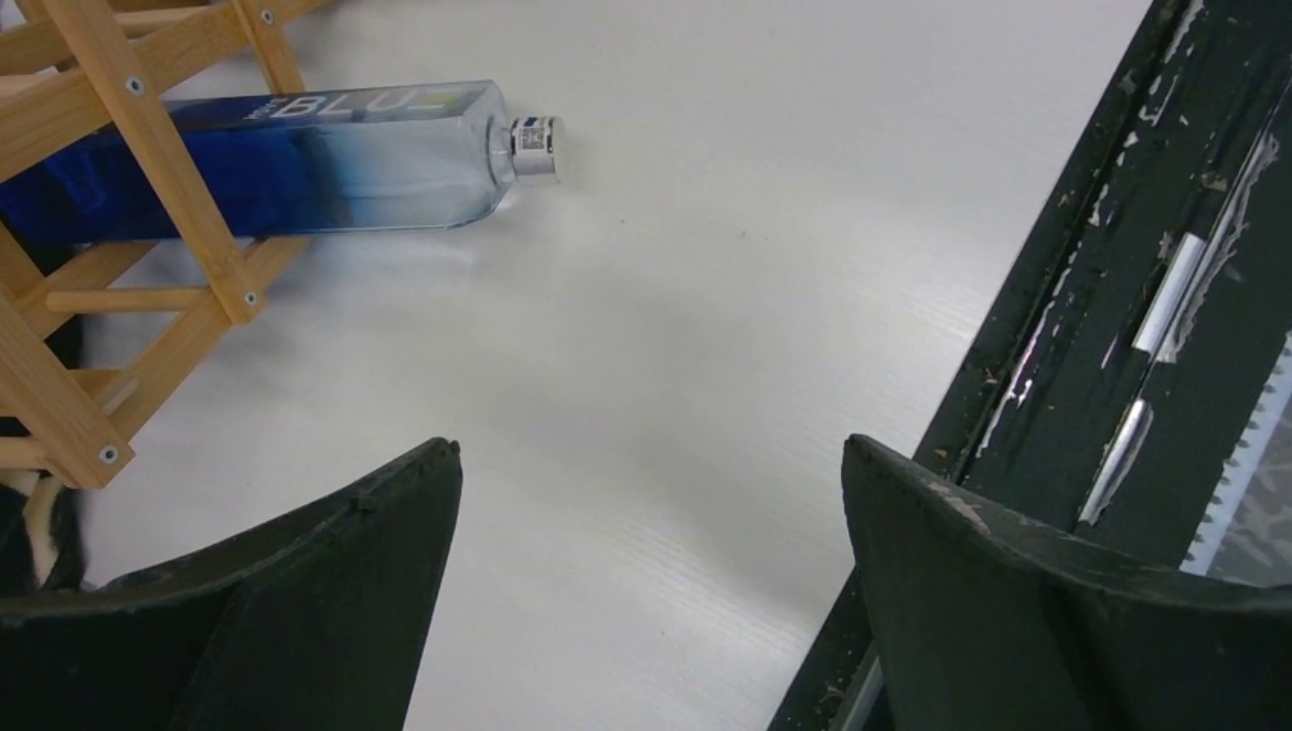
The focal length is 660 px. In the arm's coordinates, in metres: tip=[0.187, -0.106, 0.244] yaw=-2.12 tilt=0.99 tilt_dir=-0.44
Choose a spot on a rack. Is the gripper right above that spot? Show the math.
Rack: pixel (122, 46)
Where the gripper would land: (720, 440)
Gap right in the picture ≈ -0.225 m
Gap up in the picture ≈ 0.160 m
Picture right, in the arm's axes = (cos(yaw), sin(yaw)) = (cos(-2.12), sin(-2.12)) = (-0.522, -0.853)
Picture up, in the arm's axes = (-sin(yaw), cos(yaw)) = (0.853, -0.522)
Move = gap right × picture right + gap up × picture up = -0.225 × (-0.522, -0.853) + 0.160 × (0.853, -0.522) = (0.254, 0.108) m
New position = tip + move = (0.187, -0.106) + (0.254, 0.108) = (0.441, 0.002) m
Length of the move = √(0.254² + 0.108²) = 0.276 m
Lined up (within 0.02 m)? 0.276 ≥ 0.02, so no
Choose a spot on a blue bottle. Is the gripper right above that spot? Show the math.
Blue bottle: pixel (392, 156)
Where the gripper would land: (720, 440)
Gap right in the picture ≈ -0.146 m
Gap up in the picture ≈ 0.137 m
Picture right, in the arm's axes = (cos(yaw), sin(yaw)) = (cos(-2.12), sin(-2.12)) = (-0.522, -0.853)
Picture up, in the arm's axes = (-sin(yaw), cos(yaw)) = (0.853, -0.522)
Move = gap right × picture right + gap up × picture up = -0.146 × (-0.522, -0.853) + 0.137 × (0.853, -0.522) = (0.193, 0.053) m
New position = tip + move = (0.187, -0.106) + (0.193, 0.053) = (0.380, -0.053) m
Length of the move = √(0.193² + 0.053²) = 0.200 m
Lined up (within 0.02 m)? 0.200 ≥ 0.02, so no
